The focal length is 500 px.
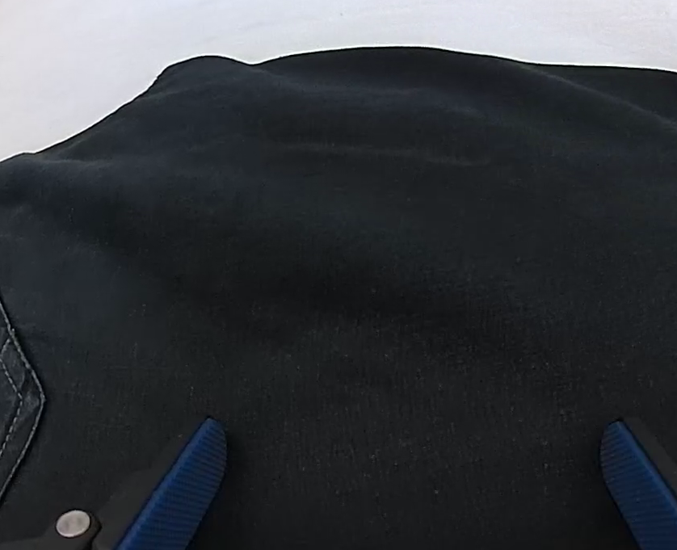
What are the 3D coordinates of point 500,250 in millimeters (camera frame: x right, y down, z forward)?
(49, -7, 147)

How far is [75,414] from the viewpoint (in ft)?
0.439

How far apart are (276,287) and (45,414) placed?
85mm

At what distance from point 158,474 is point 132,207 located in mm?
102

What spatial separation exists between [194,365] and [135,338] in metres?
0.023

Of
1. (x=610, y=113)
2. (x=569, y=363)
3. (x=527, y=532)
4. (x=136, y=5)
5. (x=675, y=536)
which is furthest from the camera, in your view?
(x=136, y=5)

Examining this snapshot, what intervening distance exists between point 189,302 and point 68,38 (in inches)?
12.30

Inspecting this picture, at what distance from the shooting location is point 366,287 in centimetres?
14.5

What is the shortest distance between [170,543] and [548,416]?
0.097m

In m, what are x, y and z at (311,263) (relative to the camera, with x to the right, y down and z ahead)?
(-0.008, -0.003, 0.149)

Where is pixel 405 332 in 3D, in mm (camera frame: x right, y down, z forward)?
(18, 16, 139)

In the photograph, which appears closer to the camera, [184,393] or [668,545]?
[668,545]

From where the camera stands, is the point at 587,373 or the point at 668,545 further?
the point at 587,373

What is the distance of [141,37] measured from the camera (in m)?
0.298

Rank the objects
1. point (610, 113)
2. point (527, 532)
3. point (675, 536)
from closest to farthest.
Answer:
point (675, 536), point (527, 532), point (610, 113)

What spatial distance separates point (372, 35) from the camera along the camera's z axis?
0.260 m

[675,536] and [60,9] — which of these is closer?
[675,536]

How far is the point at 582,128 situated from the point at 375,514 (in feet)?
0.520

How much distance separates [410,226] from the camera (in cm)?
15.2

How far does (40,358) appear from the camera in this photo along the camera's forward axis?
145 millimetres

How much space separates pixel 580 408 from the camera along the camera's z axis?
0.120m

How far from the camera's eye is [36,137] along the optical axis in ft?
0.744

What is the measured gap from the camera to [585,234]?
15.0cm
